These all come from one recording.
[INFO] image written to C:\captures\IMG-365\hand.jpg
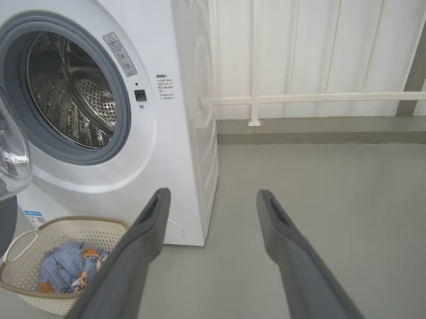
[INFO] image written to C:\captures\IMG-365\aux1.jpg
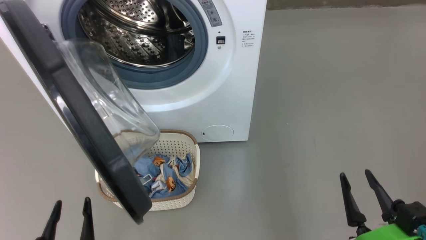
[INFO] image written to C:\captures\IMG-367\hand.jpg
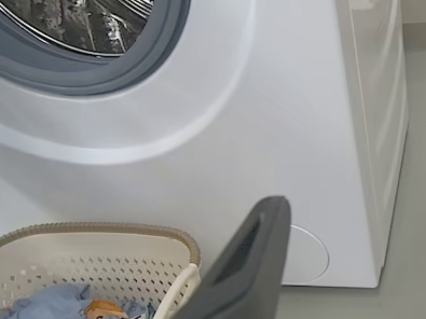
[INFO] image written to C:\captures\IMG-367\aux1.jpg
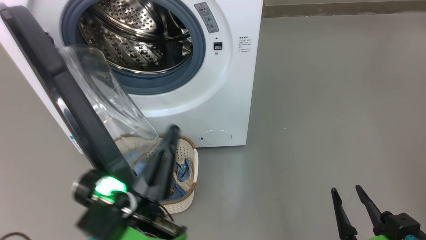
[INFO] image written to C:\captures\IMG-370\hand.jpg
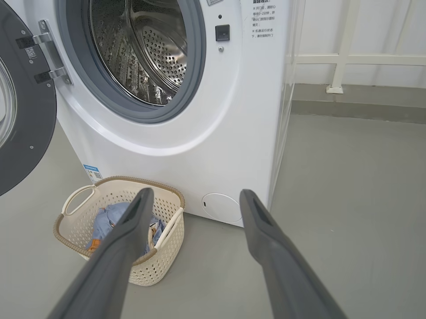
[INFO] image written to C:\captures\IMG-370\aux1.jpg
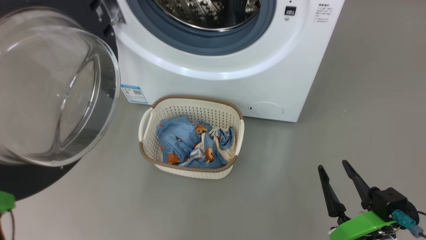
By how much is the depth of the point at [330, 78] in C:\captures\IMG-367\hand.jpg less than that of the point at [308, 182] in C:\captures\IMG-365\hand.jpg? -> 44.0 cm
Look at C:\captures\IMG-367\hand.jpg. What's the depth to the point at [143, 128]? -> approximately 61.5 cm
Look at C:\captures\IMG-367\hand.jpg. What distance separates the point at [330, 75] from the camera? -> approximately 46.4 cm
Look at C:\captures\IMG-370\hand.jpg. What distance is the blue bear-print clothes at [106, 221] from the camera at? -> approximately 53.3 cm
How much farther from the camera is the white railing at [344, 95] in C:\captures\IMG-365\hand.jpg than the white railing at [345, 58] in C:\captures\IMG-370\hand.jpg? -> 16.0 cm
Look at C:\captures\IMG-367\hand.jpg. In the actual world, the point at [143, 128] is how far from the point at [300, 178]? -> approximately 17.8 cm
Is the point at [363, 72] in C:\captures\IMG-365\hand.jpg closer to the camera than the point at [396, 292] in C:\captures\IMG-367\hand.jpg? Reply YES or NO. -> NO
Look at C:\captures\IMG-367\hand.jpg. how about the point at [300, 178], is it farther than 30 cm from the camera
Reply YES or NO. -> YES
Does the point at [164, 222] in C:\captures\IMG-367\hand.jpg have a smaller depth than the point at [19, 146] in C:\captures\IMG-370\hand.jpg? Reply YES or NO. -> NO
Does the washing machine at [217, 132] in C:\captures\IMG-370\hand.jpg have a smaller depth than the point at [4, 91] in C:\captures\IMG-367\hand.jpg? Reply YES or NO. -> YES
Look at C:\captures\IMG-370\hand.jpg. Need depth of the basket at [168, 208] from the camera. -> approximately 56.6 cm
